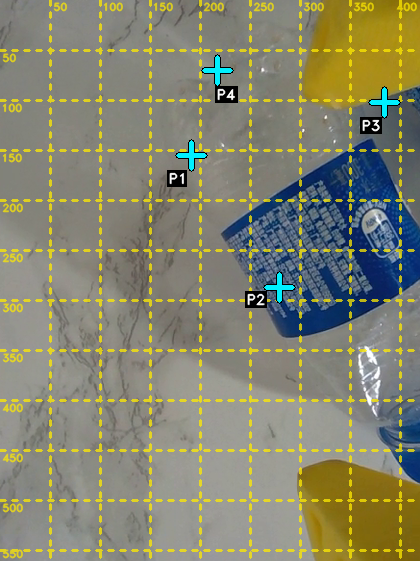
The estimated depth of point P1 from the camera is 16.0 cm.
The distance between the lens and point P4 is 16.1 cm.
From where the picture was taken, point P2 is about 11.4 cm away.
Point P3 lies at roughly 15.9 cm from the camera.
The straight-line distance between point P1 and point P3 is 8.4 cm.
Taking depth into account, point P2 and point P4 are 10.4 cm apart.
